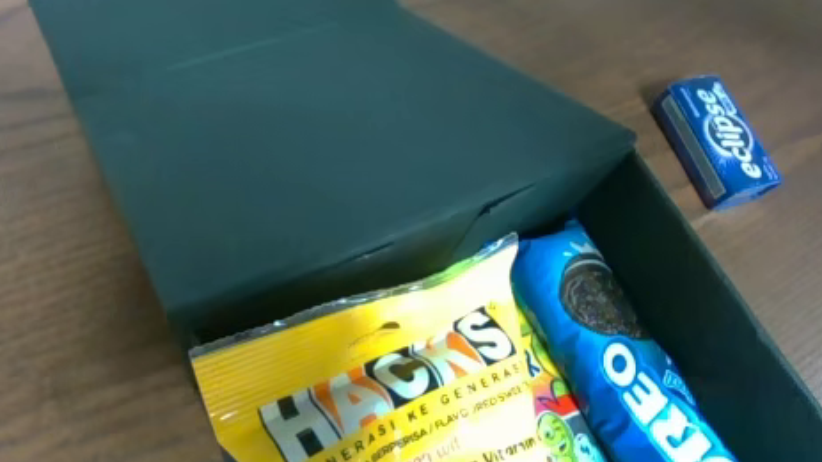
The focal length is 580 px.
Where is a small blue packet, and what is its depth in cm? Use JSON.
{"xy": [659, 439], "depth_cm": 23.2}
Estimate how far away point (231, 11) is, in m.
0.331
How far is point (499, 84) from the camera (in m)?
0.271
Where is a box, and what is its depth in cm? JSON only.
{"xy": [327, 148], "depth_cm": 24.1}
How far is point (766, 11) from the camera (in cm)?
41.1
